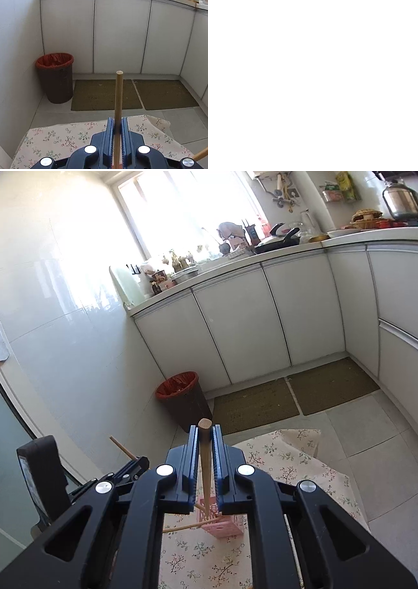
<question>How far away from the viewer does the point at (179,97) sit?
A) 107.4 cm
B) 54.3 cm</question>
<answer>A) 107.4 cm</answer>
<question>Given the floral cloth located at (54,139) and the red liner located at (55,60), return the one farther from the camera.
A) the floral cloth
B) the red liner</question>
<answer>B) the red liner</answer>
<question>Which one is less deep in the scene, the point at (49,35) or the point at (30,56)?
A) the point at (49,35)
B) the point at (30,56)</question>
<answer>B) the point at (30,56)</answer>
